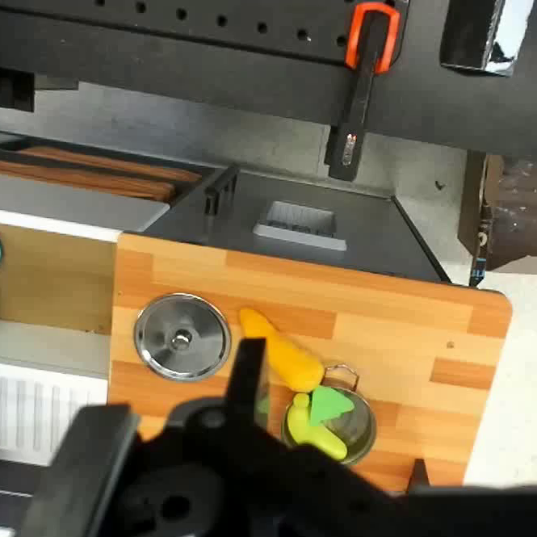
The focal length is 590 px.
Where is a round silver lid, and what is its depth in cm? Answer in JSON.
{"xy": [182, 332], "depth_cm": 59.0}
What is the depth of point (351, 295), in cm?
58.7
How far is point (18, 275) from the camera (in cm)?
68.4
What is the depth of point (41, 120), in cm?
107.7
